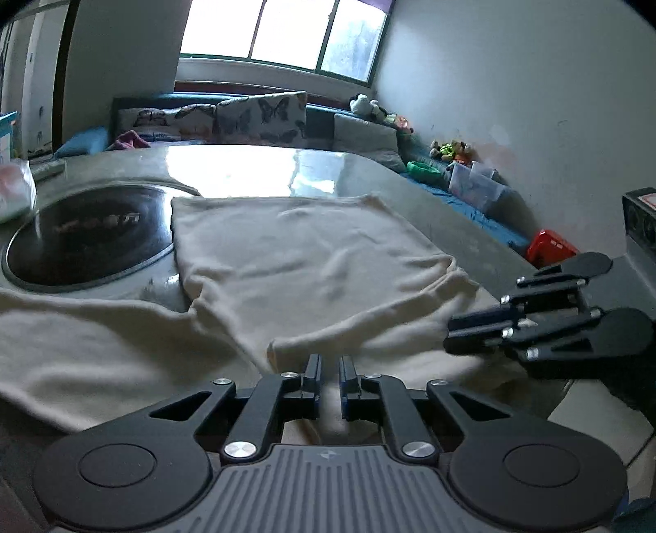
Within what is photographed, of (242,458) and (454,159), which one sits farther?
(454,159)

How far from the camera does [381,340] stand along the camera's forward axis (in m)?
0.202

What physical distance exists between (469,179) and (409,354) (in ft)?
6.924

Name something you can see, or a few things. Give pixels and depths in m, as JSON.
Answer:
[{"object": "grey table", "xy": [410, 193], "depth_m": 0.584}, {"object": "dark round hotplate", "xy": [86, 242], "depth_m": 0.230}, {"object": "cream garment", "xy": [304, 263], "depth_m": 0.271}]

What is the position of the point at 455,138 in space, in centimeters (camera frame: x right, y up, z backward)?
(104.7, 125.4, -220.0)

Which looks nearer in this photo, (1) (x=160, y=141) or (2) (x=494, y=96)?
(1) (x=160, y=141)

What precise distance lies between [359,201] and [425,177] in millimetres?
1927

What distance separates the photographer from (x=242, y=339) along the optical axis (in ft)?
0.567

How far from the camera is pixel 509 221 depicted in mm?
1957

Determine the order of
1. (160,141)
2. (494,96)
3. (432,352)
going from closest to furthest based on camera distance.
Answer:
(432,352), (160,141), (494,96)

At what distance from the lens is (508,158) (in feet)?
6.047

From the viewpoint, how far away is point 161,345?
0.157 meters

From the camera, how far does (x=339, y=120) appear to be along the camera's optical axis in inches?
80.86

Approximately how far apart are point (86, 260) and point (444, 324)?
318 millimetres

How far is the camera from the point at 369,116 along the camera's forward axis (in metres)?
2.261

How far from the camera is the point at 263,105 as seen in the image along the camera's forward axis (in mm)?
1677

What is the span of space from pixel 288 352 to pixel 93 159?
569 mm

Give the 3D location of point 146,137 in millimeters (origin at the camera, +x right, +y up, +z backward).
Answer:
(-1034, 841, -1334)
